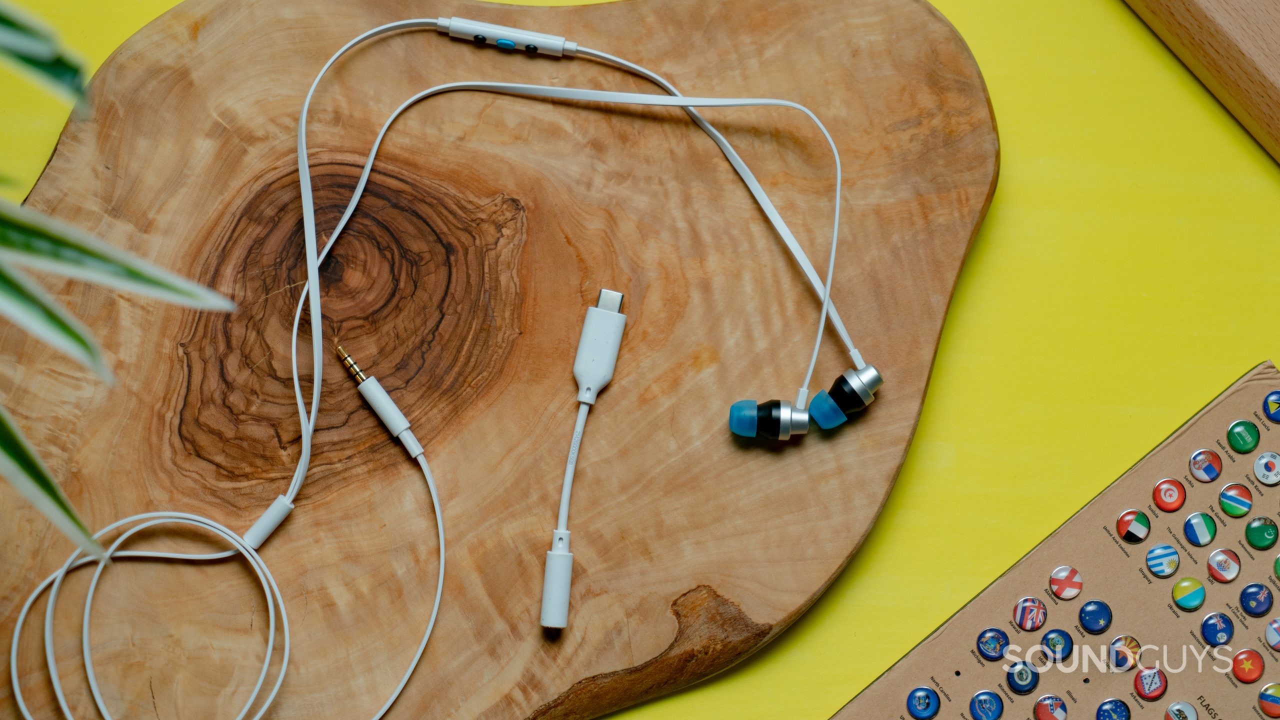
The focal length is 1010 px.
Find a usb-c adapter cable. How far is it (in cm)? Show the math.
Location: (588, 390)
Endpoints: (547, 625), (608, 290)
Size in the image = sqrt((608 - 547)^2 + (625 - 290)^2) = 341 px
Physical size ≈ 11.1 cm
Depth = focal length * physical size / size in the image = 1010 * 11.1 / 341 = 32.9 cm
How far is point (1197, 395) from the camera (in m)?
0.37
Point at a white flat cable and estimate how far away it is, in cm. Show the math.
Location: (318, 359)
Endpoints: (17, 686), (791, 103)
Size in the image = sqrt((791 - 17)^2 + (686 - 103)^2) = 969 px
Physical size ≈ 31.2 cm
Depth = focal length * physical size / size in the image = 1010 * 31.2 / 969 = 32.5 cm
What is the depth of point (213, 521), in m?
0.32
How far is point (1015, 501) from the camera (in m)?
0.36
